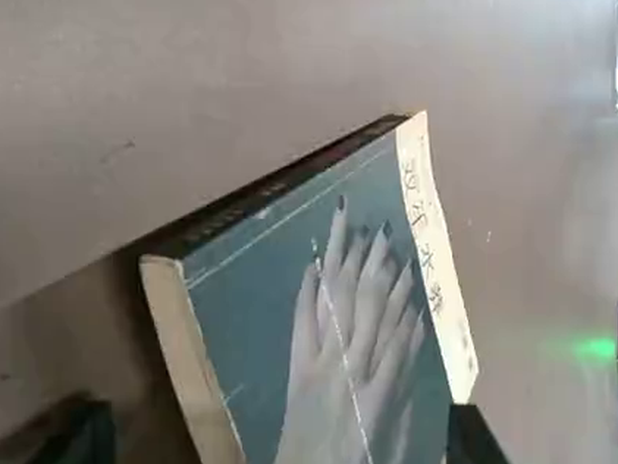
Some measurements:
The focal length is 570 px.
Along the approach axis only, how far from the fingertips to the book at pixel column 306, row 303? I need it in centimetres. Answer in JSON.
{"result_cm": 3.3}
